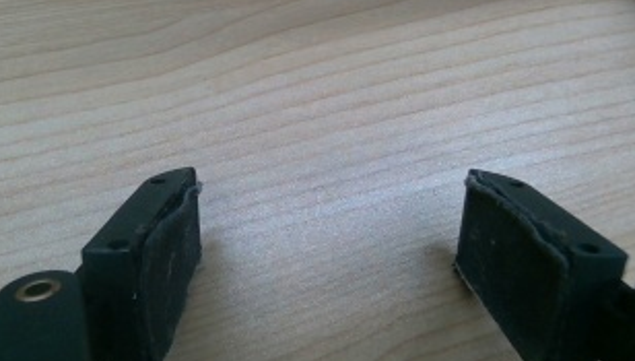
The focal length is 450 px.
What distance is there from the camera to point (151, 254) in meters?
0.07

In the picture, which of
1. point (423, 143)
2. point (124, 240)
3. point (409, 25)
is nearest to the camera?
point (124, 240)

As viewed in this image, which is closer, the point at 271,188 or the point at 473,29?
the point at 271,188

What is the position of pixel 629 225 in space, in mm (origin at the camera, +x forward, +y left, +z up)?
(117, -79, -11)

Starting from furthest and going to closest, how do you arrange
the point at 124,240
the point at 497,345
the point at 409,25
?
the point at 409,25 → the point at 497,345 → the point at 124,240

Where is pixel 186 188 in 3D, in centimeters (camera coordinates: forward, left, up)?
(8.7, 2.6, -0.2)

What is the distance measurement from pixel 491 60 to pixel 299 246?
0.09 meters

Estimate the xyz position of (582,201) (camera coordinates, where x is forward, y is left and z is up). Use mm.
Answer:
(120, -68, -5)

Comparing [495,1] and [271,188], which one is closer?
[271,188]

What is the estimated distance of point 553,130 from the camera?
0.13 m

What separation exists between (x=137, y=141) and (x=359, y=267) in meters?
0.07

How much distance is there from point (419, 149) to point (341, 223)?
3.2cm

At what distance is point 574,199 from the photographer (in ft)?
0.40

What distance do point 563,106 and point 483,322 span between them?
2.80 inches

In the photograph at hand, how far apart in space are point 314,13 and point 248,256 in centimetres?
8.6

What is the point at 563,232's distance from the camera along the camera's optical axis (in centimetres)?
7.0

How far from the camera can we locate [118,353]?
2.64 inches

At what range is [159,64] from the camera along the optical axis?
13.4 cm

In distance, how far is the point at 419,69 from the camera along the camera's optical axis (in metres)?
0.14

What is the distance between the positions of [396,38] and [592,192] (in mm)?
71

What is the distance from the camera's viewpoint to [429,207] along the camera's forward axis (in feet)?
0.38

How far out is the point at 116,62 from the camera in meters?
0.13
